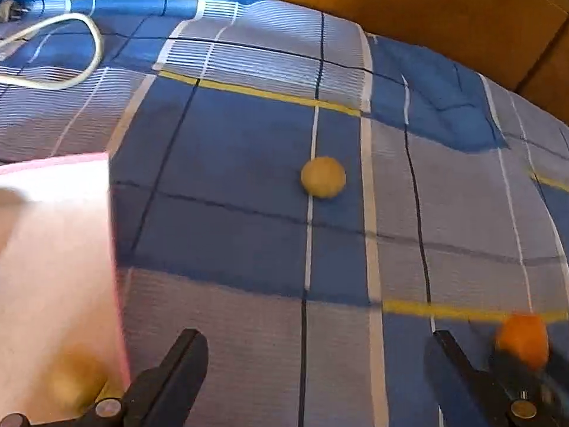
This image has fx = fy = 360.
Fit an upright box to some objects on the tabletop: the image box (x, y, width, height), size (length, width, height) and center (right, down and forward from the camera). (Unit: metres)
small beige ball: [301, 157, 45, 42]; [0.026, 0.019, 0.018]; [0.023, -0.021, 0.226] m

